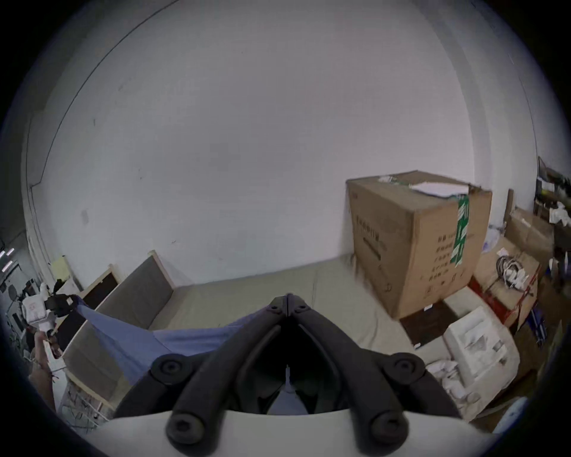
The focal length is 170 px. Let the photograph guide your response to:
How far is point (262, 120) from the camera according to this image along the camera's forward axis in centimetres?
81.0

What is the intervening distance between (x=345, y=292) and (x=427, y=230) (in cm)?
53.7

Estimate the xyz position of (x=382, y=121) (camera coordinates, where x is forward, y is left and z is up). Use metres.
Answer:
(0.798, -0.600, 0.668)

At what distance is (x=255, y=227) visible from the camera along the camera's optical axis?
41.31 inches

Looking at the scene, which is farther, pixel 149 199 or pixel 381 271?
pixel 149 199

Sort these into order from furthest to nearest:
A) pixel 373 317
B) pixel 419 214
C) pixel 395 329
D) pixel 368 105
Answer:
1. pixel 368 105
2. pixel 373 317
3. pixel 395 329
4. pixel 419 214

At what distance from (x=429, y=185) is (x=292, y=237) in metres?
0.831

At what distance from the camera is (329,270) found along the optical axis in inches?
40.09

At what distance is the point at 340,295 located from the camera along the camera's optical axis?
0.807m

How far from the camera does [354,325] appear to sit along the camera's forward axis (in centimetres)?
61.7

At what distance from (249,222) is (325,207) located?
1.586 feet

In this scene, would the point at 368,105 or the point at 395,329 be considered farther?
the point at 368,105

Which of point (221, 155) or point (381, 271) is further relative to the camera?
point (221, 155)

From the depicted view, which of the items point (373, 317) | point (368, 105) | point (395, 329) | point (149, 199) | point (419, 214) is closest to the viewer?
point (419, 214)

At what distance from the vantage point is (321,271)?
1032mm

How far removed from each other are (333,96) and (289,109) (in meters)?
0.279

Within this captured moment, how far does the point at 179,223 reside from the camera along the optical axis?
102.4cm

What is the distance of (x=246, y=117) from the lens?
797 millimetres

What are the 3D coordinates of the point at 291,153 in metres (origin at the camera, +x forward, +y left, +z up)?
(0.891, -0.033, 0.421)

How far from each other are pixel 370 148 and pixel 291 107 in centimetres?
52.5

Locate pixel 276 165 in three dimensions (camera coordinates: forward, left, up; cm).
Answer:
(91.4, 5.1, 35.6)

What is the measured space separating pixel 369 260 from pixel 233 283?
0.917 metres

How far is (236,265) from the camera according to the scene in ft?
3.789
